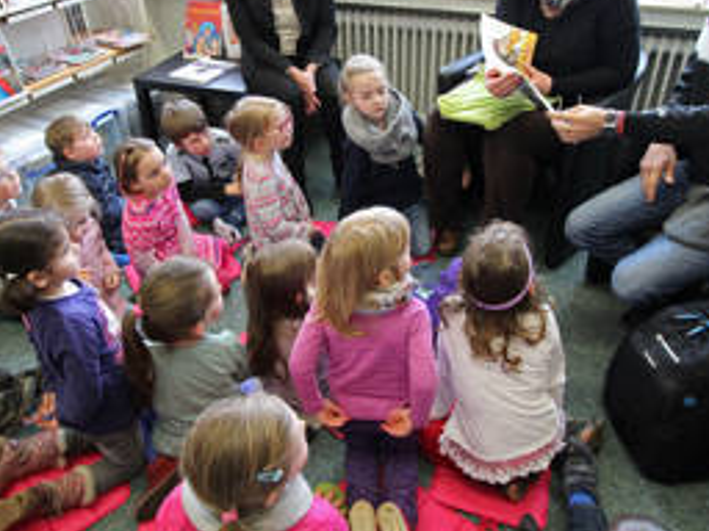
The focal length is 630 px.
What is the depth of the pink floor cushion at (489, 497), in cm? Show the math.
Endpoints: (428, 492), (550, 499)
Actual size ~ 31.8 cm
Size in pixels = sqrt((550 - 428)**2 + (499 - 492)**2) = 122 px
Distance = focal length * actual size / size in pixels = 630 * 31.8 / 122 = 164.2 cm
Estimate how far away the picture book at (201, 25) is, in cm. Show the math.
Endpoints: (204, 0), (204, 56)
Actual size ~ 31.6 cm
Size in pixels = 56 - 0 = 56 px
Distance = focal length * actual size / size in pixels = 630 * 31.6 / 56 = 355.5 cm
